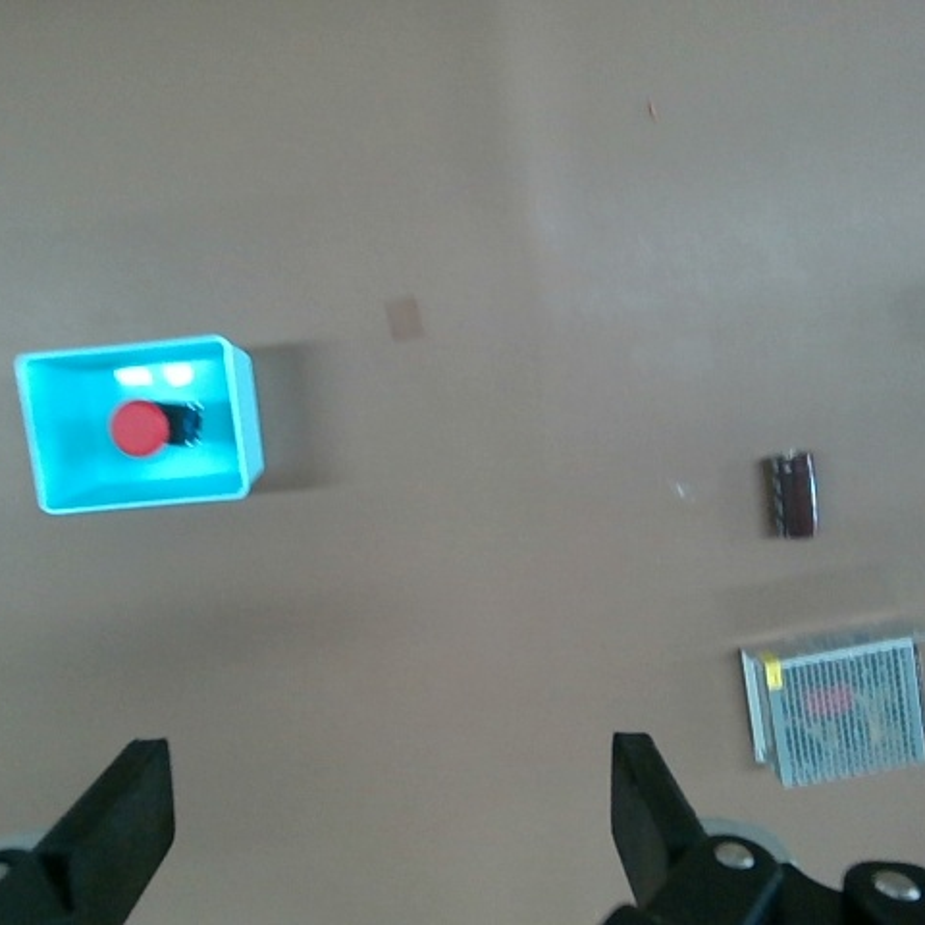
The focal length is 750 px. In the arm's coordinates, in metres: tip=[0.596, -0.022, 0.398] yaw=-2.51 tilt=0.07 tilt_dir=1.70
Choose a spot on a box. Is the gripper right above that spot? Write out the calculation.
Box: at (149, 498)
Where the gripper would land: (448, 472)
Gap right in the picture ≈ -0.206 m
Gap up in the picture ≈ -0.005 m
Picture right, in the arm's axes = (cos(yaw), sin(yaw)) = (cos(-2.51), sin(-2.51)) = (-0.807, -0.590)
Picture up, in the arm's axes = (-sin(yaw), cos(yaw)) = (0.590, -0.807)
Move = gap right × picture right + gap up × picture up = -0.206 × (-0.807, -0.590) + (-0.005) × (0.590, -0.807) = (0.163, 0.126) m
New position = tip + move = (0.596, -0.022) + (0.163, 0.126) = (0.759, 0.104) m
Distance to move = √(0.163² + 0.126²) = 0.206 m
Lined up (within 0.02 m)? 0.206 ≥ 0.02, so no
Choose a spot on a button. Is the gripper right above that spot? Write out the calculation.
Button: at (139, 426)
Where the gripper would land: (448, 472)
Gap right in the picture ≈ -0.200 m
Gap up in the picture ≈ 0.046 m
Picture right, in the arm's axes = (cos(yaw), sin(yaw)) = (cos(-2.51), sin(-2.51)) = (-0.807, -0.590)
Picture up, in the arm's axes = (-sin(yaw), cos(yaw)) = (0.590, -0.807)
Move = gap right × picture right + gap up × picture up = -0.200 × (-0.807, -0.590) + 0.046 × (0.590, -0.807) = (0.189, 0.081) m
New position = tip + move = (0.596, -0.022) + (0.189, 0.081) = (0.785, 0.059) m
Distance to move = √(0.189² + 0.081²) = 0.206 m
Lined up (within 0.02 m)? 0.206 ≥ 0.02, so no
